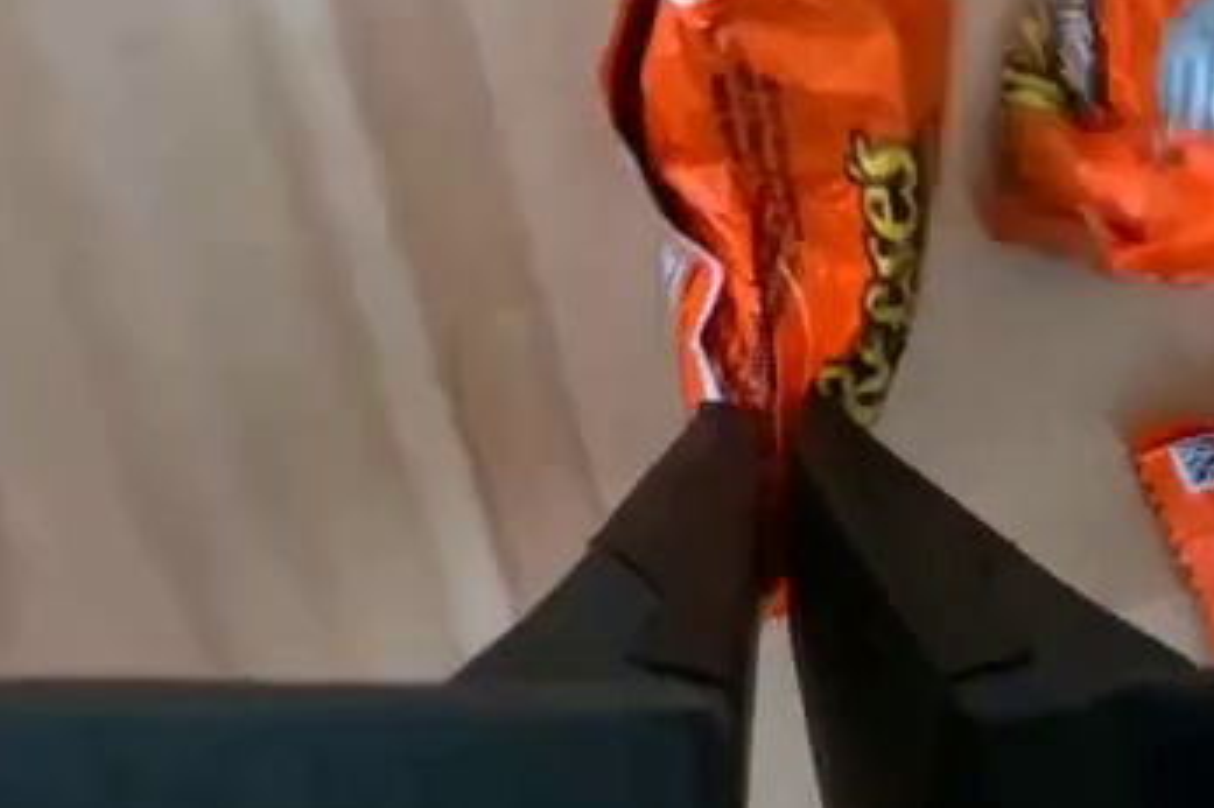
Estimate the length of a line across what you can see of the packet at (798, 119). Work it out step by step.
Actual span ~ 3.1 cm
Edges: (606, 89), (938, 142)
Span in pixels = sqrt((938 - 606)**2 + (142 - 89)**2) = 336 px
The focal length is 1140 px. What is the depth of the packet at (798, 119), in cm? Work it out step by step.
Distance = focal length * actual span / span in pixels = 1140 * 3.1 / 336 = 10.5 cm
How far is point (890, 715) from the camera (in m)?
0.070
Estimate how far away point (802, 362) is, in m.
0.103
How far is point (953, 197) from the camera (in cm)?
13.0
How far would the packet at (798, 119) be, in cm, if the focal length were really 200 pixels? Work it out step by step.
Distance = focal length * actual span / span in pixels = 200 * 3.1 / 336 = 1.8 cm
